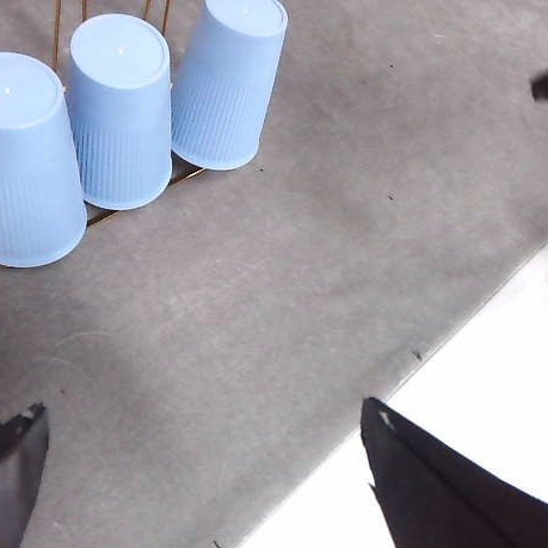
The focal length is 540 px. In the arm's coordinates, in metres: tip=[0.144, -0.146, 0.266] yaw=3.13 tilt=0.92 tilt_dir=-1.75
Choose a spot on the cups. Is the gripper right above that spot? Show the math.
Cups: at (14, 160)
Where the gripper would land: (126, 542)
Error right in the image ≈ -0.079 m
Error up in the image ≈ 0.164 m
Image right, in the arm's axes = (cos(yaw), sin(yaw)) = (cos(3.13), sin(3.13)) = (-1.000, 0.012)
Image up, in the arm's axes = (-sin(yaw), cos(yaw)) = (-0.012, -1.000)
Move = error right · image right + error up · image up = -0.079 · (-1.000, 0.012) + 0.164 · (-0.012, -1.000) = (0.077, -0.165) m
Goal = tip + move = (0.144, -0.146) + (0.077, -0.165) = (0.221, -0.311) m
Distance to move = √(0.077² + (-0.165)²) = 0.182 m
Lined up (within 0.02 m)? 0.182 ≥ 0.02, so no
